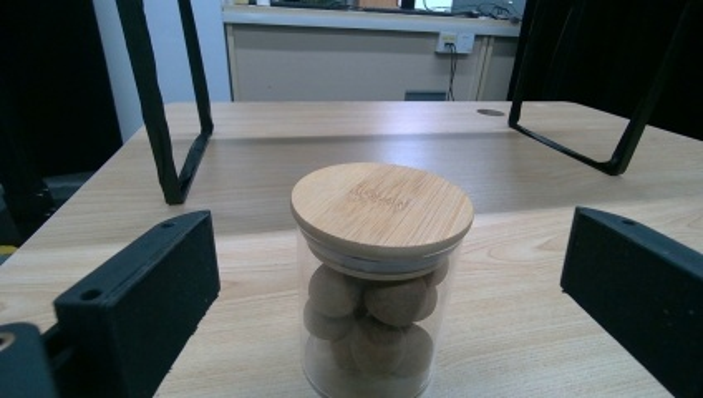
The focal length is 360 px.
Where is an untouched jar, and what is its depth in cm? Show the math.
Pixel: (383, 218)
Opposite edges: (300, 280), (451, 280)
Size in the image = 451 - 300 = 151 px
Real size ≈ 5.9 cm
Distance = focal length * real size / size in the image = 360 * 5.9 / 151 = 14.1 cm
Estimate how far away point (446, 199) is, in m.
0.14
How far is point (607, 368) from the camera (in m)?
0.18
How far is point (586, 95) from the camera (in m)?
1.52
